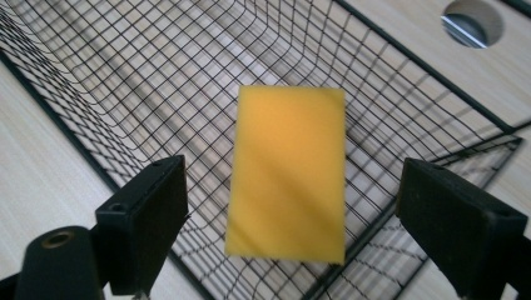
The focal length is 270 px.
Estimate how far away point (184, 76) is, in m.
0.219
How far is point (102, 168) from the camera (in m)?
0.122
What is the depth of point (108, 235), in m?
0.060
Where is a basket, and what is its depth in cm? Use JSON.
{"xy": [133, 68], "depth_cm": 22.2}
